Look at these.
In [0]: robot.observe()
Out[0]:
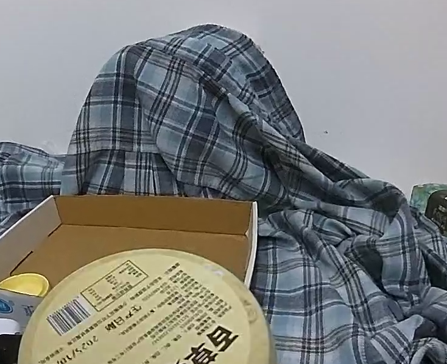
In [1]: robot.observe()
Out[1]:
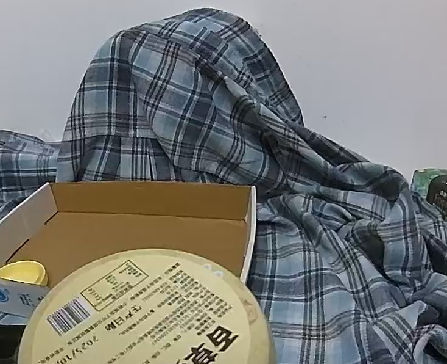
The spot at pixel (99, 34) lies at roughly 20.9 inches from the camera.
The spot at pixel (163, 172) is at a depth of 17.0 inches.
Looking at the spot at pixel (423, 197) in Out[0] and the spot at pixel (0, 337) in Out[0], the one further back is the spot at pixel (423, 197) in Out[0].
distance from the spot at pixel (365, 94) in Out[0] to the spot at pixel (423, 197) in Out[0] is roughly 6.5 inches
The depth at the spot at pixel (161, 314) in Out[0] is 3.7 inches.
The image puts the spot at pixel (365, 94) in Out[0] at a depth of 20.3 inches.
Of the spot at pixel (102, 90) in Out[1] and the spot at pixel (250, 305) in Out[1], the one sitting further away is the spot at pixel (102, 90) in Out[1].
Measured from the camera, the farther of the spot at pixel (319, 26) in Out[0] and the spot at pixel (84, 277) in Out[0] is the spot at pixel (319, 26) in Out[0].
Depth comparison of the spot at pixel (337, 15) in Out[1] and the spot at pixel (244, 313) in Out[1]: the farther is the spot at pixel (337, 15) in Out[1].
